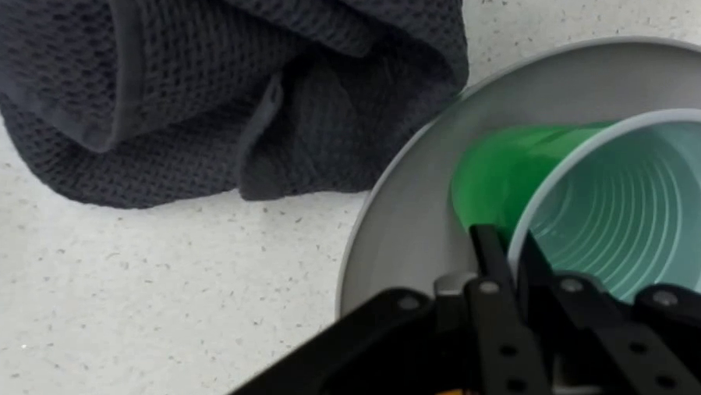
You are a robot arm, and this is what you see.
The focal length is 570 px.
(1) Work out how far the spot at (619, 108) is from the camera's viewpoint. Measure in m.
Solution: 0.263
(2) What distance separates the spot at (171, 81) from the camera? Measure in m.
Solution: 0.179
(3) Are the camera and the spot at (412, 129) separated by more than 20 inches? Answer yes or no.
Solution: no
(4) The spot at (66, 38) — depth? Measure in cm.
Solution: 17.8
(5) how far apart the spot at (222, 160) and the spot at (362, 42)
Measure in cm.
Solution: 7.3
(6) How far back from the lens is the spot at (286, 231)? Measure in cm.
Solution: 27.4
